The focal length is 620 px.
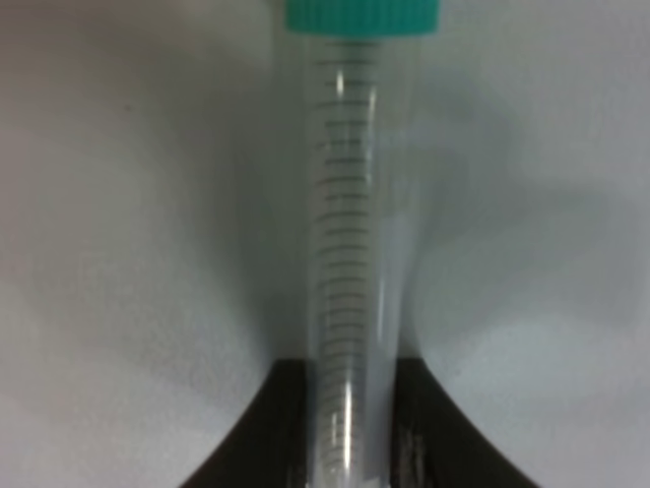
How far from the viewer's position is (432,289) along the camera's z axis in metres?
0.113

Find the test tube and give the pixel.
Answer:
[345, 255]

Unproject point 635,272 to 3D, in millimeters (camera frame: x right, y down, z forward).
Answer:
(56, 5, 114)

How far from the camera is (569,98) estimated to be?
10.2 cm

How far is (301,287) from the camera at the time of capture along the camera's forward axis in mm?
112

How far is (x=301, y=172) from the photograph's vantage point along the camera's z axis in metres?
0.104

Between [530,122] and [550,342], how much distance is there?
4.2cm

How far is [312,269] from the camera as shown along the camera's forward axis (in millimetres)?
110

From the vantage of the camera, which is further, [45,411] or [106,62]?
[45,411]

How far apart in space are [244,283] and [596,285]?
0.064m

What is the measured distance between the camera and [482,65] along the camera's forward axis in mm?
99

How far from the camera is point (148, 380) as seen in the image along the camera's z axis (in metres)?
0.118

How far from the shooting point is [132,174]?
0.103 m

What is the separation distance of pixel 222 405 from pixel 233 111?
2.22 inches

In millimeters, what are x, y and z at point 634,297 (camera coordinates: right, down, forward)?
(57, 10, 116)

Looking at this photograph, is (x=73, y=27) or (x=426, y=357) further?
(x=426, y=357)

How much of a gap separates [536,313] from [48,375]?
0.092 m
